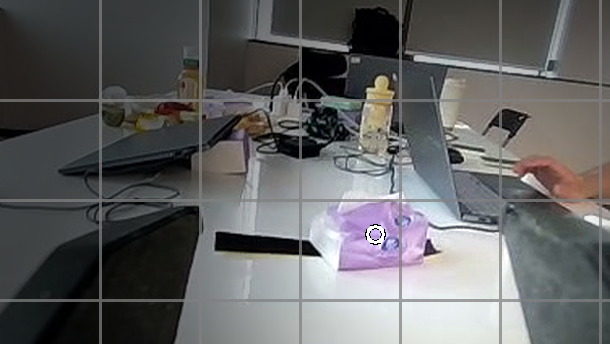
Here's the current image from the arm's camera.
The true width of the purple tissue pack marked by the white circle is 9 cm.
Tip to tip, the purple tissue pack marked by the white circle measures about 15 cm.
